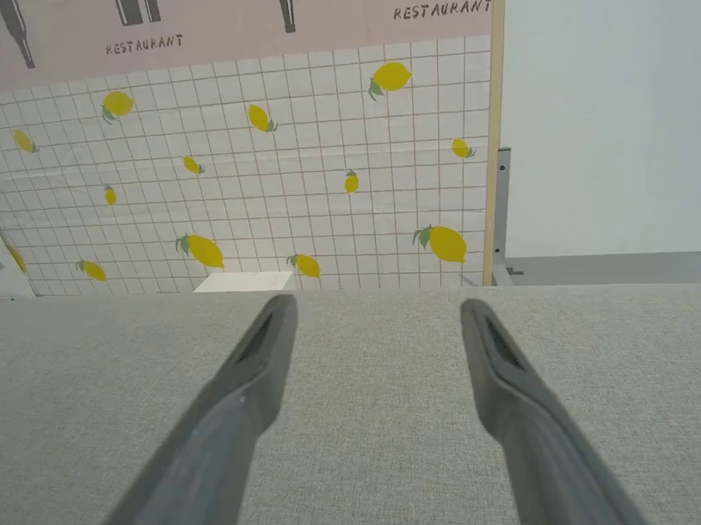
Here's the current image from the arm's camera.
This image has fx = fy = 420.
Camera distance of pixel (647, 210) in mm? ~1031 mm
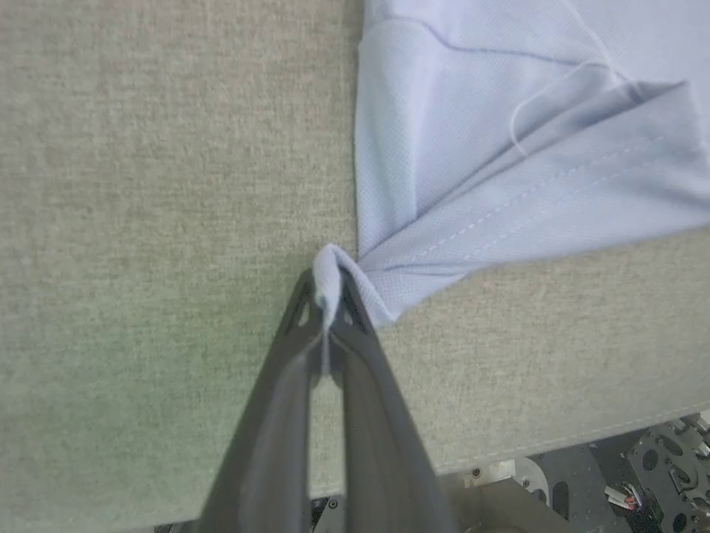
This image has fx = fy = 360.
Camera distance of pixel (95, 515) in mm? ~108 mm
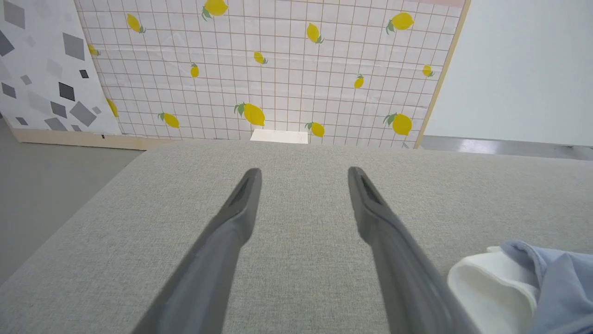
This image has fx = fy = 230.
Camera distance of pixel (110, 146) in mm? ~1020 mm
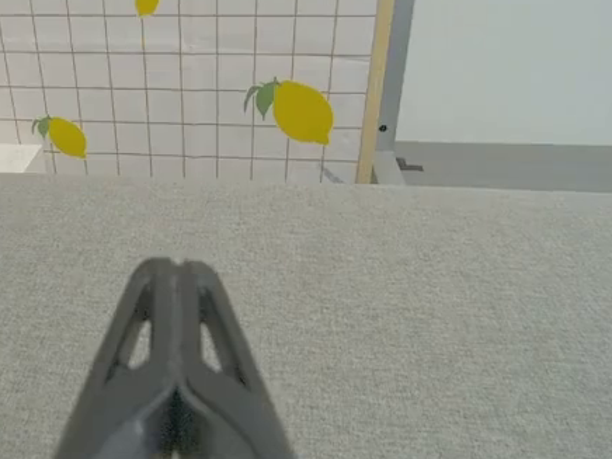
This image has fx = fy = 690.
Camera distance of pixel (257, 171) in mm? ~990 mm
